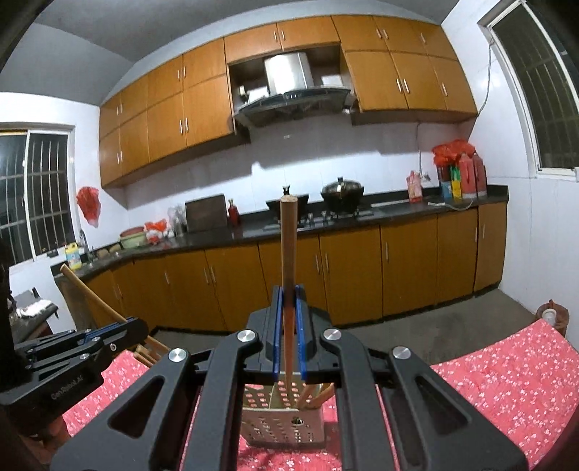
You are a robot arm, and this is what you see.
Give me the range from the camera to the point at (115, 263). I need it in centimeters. 134 cm
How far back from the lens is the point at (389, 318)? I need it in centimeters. 143 cm
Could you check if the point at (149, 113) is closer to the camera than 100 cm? no
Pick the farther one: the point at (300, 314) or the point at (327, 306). the point at (327, 306)
